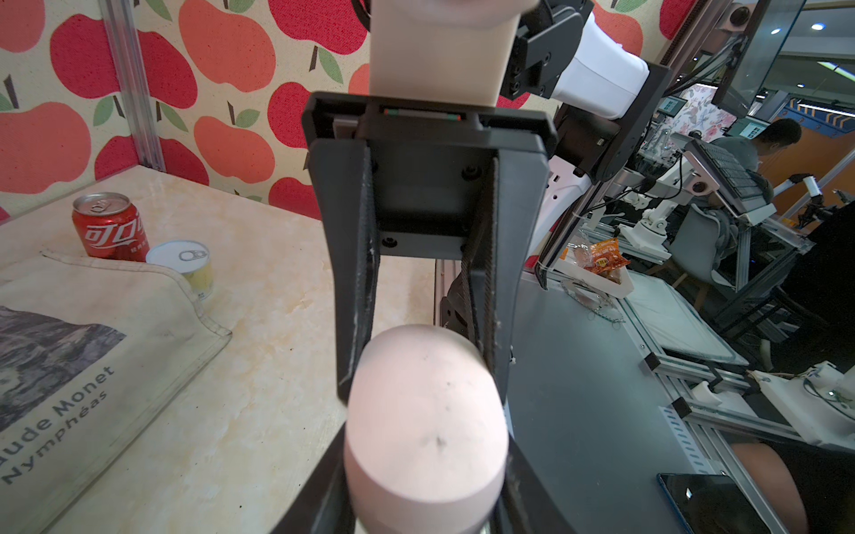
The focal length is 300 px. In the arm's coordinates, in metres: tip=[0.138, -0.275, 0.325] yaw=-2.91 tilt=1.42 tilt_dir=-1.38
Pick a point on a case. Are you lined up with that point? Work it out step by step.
Case: pixel (426, 417)
Spot straight below the gripper: below the picture
Error right in the picture ≈ -0.008 m
Error up in the picture ≈ -0.012 m (measured in the arm's xy plane; from this camera angle, the point appears above the landing spot)
Picture right, in the arm's axes = (cos(yaw), sin(yaw)) = (cos(-2.91), sin(-2.91)) = (-0.973, -0.230)
Picture up, in the arm's axes = (-sin(yaw), cos(yaw)) = (0.230, -0.973)
Move = error right × picture right + error up × picture up = -0.008 × (-0.973, -0.230) + (-0.012) × (0.230, -0.973) = (0.005, 0.014) m
New position = tip + move = (0.138, -0.275) + (0.005, 0.014) = (0.143, -0.261) m
Length of the move = √(0.005² + 0.014²) = 0.015 m
Lined up (within 0.02 m)? 0.015 < 0.02, so yes
